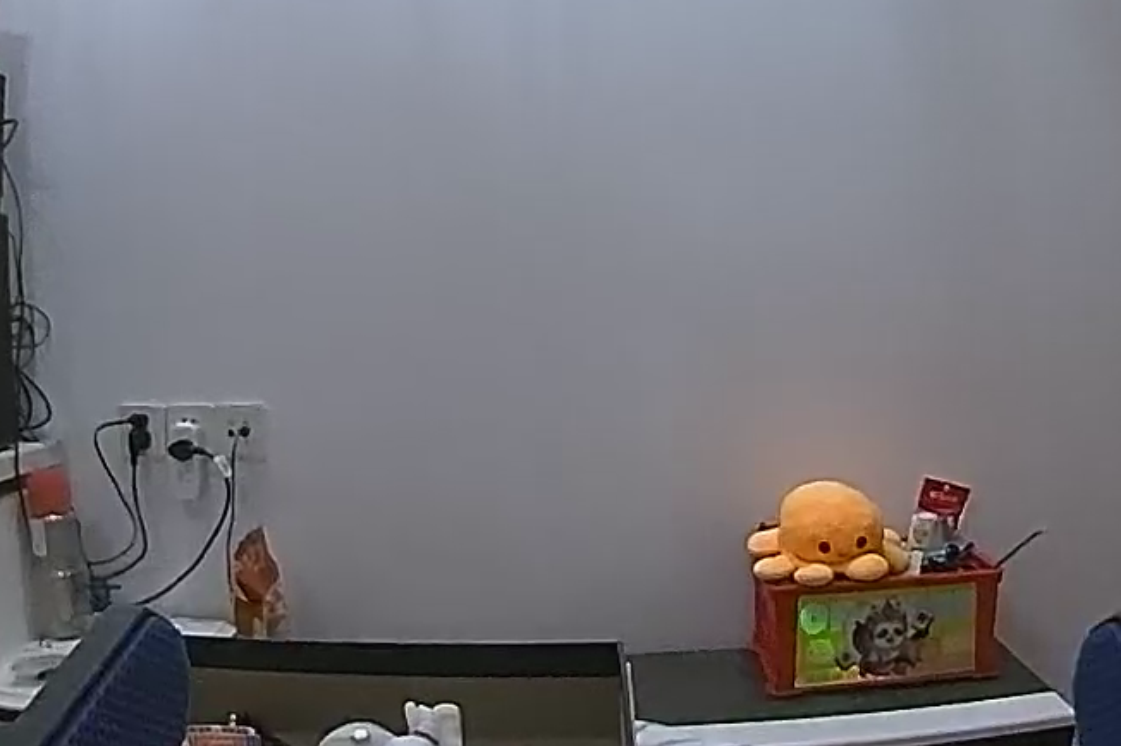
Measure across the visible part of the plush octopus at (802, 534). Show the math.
Real size: about 19.2 cm
Opposite edges: (749, 538), (888, 528)
Size in the image = sqrt((888 - 749)^2 + (538 - 528)^2) = 139 px
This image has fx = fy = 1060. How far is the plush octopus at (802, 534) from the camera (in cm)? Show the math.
Distance from the camera = focal length * real size / size in the image = 1060 * 19.2 / 139 = 146.4 cm
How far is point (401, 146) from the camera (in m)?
1.53
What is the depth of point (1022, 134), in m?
1.56
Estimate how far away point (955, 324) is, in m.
1.56
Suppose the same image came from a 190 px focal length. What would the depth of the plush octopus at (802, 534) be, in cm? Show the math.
Distance from the camera = focal length * real size / size in the image = 190 * 19.2 / 139 = 26.2 cm
